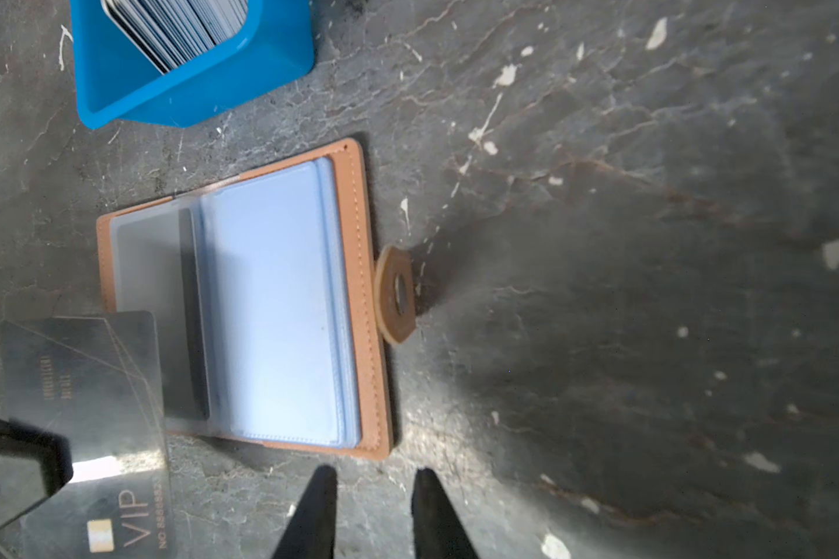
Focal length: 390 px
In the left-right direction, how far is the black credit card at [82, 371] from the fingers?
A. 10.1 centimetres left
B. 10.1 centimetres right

A.

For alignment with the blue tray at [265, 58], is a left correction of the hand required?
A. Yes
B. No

A.

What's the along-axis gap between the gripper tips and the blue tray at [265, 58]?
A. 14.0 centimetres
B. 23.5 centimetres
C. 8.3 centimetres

C.

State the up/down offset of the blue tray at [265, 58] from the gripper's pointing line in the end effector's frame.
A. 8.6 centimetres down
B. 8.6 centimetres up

B.

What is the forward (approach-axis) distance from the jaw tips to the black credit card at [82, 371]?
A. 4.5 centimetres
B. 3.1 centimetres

A.

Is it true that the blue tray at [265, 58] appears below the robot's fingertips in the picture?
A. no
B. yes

A.

